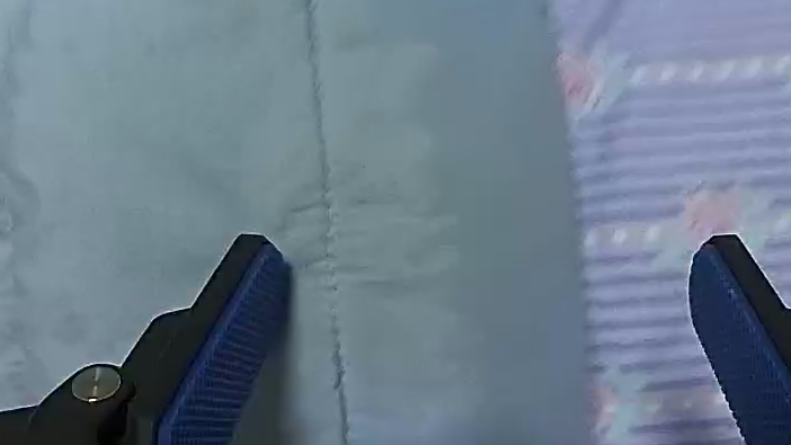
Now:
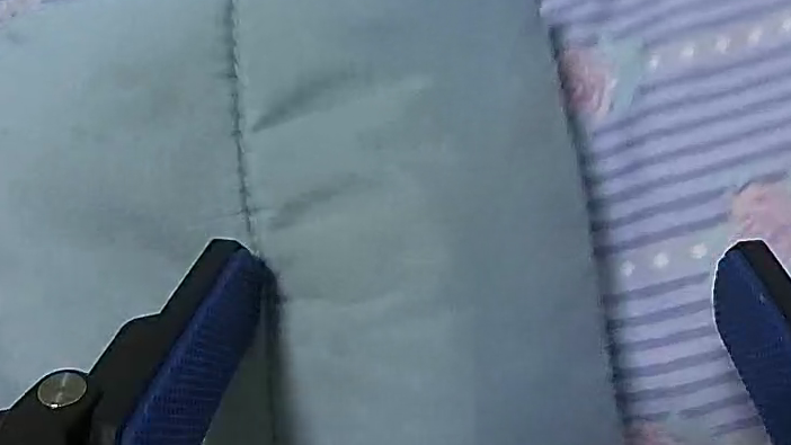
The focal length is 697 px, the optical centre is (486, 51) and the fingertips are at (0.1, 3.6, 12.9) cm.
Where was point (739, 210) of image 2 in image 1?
[690, 207]
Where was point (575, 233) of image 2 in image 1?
[558, 203]
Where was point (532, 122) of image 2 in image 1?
[532, 104]
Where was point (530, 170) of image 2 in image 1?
[525, 143]
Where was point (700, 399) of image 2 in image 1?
[634, 357]
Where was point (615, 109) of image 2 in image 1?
[599, 107]
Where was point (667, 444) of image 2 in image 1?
[604, 393]
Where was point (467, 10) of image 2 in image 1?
[494, 2]
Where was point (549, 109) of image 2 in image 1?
[546, 97]
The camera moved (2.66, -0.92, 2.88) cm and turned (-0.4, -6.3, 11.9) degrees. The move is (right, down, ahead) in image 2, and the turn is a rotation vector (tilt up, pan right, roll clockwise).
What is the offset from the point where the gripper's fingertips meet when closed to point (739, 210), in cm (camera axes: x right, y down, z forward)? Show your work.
Match in image 1: (690, 207)
Lens distortion: large, but it has little effect on this depth
With the camera's turn undone = (690, 207) rotated by (0.4, 6.3, -11.9) degrees = (804, 153)
Disparity in x = 804 - 739 = 65 px
Pixels from centre = 804 - 486 = 318 px
Depth = (focal length · move right - pixels from centre · move ahead) / disparity = (697 · 2.66 - 318 · 2.88) / 65 = (1854.02 - 915.84) / 65 = 938.18 / 65 = 14.4 cm
Right of the camera ≈ 5.6 cm
Down from the camera ≈ 3.5 cm
From the fingertips = (right, down, depth) - fingertips = (5.6, 3.5, 14.4) - (0.1, 3.6, 12.9) = (5.5, -0.1, 1.5) cm
Between the fingers? no
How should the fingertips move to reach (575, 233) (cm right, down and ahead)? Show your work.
Match in image 1: (558, 203)
Lens distortion: small
With the camera's turn undone = (558, 203) rotated by (0.4, 6.3, -11.9) degrees = (666, 174)
Disparity in x = 666 - 575 = 91 px
Pixels from centre = 666 - 486 = 180 px
Depth = (focal length · move right - pixels from centre · move ahead) / disparity = (697 · 2.66 - 180 · 2.88) / 91 = (1854.02 - 518.4) / 91 = 1335.62 / 91 = 14.7 cm
Right of the camera = (x - centre x) · depth / focal length = (575 - 486) · 14.7 / 697 = 1.9 cm
Down from the camera = (y - centre y) · depth / focal length = (233 - 51) · 14.7 / 697 = 3.8 cm
From the fingertips = (right, down, depth) - fingertips = (1.9, 3.8, 14.7) - (0.1, 3.6, 12.9) = (1.8, 0.2, 1.8) cm
Between the fingers? no
